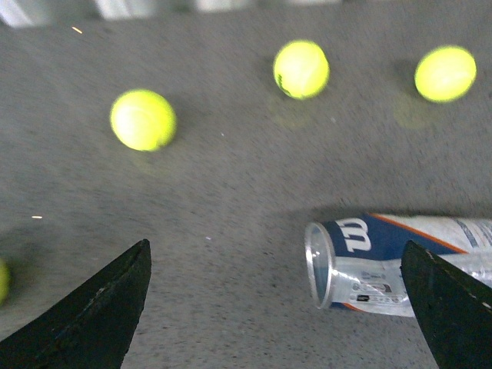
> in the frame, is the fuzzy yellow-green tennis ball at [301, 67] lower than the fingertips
No.
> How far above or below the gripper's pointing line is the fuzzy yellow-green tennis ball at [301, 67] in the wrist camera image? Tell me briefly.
Shift 1.3 centimetres up to line up.
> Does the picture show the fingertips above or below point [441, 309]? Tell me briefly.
In the picture, the fingertips are above point [441, 309].
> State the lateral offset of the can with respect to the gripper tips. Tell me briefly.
7.8 centimetres right to line up with the can.
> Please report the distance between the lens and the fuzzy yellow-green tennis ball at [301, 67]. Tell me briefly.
36.2 centimetres, roughly.
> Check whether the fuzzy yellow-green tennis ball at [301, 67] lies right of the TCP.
Yes
